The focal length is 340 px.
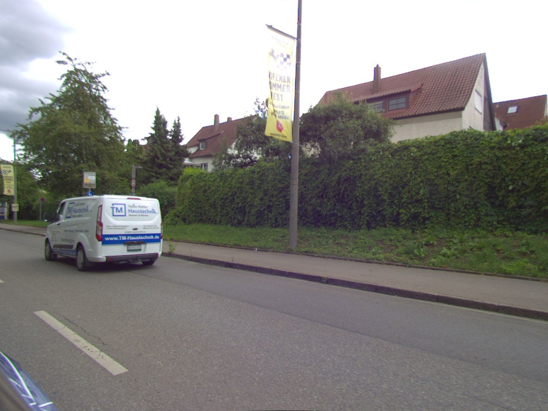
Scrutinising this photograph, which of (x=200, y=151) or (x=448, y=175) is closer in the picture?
(x=448, y=175)

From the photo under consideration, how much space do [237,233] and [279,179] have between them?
297 centimetres

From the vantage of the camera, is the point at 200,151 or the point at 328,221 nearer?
the point at 328,221

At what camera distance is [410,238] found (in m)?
10.3

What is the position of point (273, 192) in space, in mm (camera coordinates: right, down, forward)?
(-6, -534, 15093)

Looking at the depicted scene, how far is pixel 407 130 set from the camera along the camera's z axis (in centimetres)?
2219

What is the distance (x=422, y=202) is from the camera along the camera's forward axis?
1066cm

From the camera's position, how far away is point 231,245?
13.9 metres

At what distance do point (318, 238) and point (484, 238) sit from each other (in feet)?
17.5

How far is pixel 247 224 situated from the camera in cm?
1665

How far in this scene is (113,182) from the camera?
1191 inches

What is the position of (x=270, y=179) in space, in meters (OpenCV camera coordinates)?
(-0.17, -1.12, 15.44)

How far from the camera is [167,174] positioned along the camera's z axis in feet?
98.4

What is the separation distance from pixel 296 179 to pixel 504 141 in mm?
7549

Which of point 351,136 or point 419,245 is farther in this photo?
point 351,136

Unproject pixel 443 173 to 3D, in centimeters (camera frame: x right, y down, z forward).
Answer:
(520, -94, 1024)

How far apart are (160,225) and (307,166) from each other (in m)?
7.03

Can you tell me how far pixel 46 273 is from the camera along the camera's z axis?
28.0 ft

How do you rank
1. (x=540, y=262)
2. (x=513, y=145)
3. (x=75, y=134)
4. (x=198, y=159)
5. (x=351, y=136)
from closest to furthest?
(x=540, y=262) → (x=513, y=145) → (x=351, y=136) → (x=75, y=134) → (x=198, y=159)

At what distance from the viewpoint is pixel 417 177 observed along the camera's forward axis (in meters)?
10.7

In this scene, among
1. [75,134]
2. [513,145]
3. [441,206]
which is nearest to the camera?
[513,145]

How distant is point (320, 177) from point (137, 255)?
25.0 ft

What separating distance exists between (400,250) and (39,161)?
90.2 feet
